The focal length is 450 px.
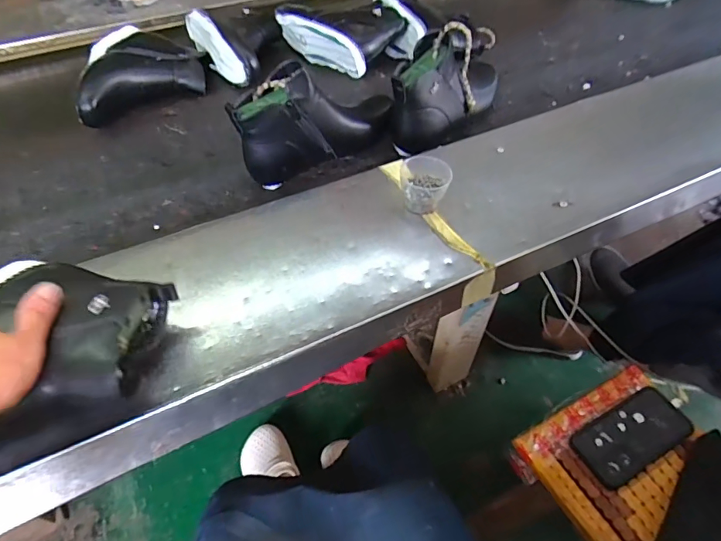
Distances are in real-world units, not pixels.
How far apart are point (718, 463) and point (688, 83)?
597mm

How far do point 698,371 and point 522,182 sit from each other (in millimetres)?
618

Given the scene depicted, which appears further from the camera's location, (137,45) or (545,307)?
(545,307)

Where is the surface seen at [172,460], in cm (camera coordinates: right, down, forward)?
(-45.6, 46.0, 108.7)

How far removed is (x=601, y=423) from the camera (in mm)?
642

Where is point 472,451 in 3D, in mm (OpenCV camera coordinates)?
(285, 463, 1147)

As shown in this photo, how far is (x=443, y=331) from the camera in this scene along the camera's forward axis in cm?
96.0

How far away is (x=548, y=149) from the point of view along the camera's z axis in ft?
2.171

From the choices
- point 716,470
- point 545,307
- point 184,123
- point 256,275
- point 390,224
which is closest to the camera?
point 256,275

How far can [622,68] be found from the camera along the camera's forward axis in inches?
34.84

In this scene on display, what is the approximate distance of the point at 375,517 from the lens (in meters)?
0.529

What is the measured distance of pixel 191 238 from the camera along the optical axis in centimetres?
55.5

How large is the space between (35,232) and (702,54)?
1209 millimetres

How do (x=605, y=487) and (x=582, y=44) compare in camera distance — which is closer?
(x=605, y=487)

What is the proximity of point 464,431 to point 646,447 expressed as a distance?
0.585 meters

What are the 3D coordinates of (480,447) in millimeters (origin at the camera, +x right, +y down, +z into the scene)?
(309, 454, 1155)

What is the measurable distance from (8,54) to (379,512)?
43.20 inches

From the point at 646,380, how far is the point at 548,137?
40.5 centimetres

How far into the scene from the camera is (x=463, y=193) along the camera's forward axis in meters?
0.607

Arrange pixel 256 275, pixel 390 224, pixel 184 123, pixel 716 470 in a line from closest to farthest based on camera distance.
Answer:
pixel 256 275
pixel 390 224
pixel 716 470
pixel 184 123

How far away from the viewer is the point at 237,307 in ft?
1.617

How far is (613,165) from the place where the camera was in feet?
2.101

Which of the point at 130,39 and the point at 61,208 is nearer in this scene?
the point at 61,208
